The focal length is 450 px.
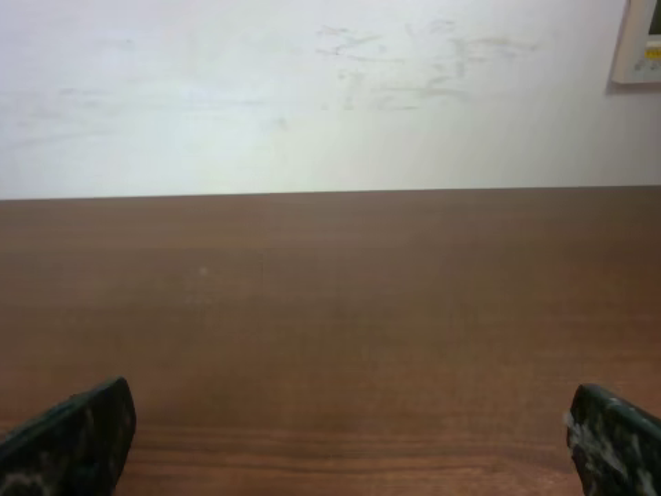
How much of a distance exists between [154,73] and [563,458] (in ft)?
1.902

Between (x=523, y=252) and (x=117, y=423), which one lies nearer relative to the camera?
(x=117, y=423)

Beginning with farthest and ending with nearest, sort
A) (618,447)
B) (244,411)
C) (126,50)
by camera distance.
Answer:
(126,50)
(244,411)
(618,447)

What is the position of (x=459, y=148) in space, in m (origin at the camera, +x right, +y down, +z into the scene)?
(0.173, -0.134, 0.591)

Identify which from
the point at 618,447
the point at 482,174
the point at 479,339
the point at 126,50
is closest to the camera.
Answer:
the point at 618,447

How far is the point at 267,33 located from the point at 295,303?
331mm

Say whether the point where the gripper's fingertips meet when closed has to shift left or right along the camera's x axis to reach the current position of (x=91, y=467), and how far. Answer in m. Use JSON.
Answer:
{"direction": "left", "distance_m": 0.049}

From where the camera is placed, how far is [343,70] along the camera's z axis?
549 mm

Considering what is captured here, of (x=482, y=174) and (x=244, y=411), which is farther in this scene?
(x=482, y=174)

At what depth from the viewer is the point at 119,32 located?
54.0 centimetres

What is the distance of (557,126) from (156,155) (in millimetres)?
536

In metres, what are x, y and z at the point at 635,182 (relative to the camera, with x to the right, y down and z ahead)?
(0.430, -0.092, 0.602)

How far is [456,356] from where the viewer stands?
342 mm

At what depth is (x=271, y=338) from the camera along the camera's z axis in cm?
37.3

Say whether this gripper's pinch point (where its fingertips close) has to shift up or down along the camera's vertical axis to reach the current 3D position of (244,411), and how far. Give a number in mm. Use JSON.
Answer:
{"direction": "down", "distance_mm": 77}

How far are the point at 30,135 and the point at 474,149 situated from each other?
1.942 feet

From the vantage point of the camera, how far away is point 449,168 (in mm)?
606

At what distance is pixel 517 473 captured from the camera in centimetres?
25.6

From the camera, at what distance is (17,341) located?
388mm

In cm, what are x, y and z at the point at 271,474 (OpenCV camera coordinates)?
(-3.4, 13.4, 26.7)

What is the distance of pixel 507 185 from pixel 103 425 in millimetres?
615

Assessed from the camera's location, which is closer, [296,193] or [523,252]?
[523,252]

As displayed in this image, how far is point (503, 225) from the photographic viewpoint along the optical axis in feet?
1.722

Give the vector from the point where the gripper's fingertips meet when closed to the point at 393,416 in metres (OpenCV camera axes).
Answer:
(0.037, 0.078, 0.202)

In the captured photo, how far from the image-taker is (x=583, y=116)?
560mm

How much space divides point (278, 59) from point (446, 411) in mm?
444

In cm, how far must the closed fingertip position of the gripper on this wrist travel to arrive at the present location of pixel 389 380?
24.1
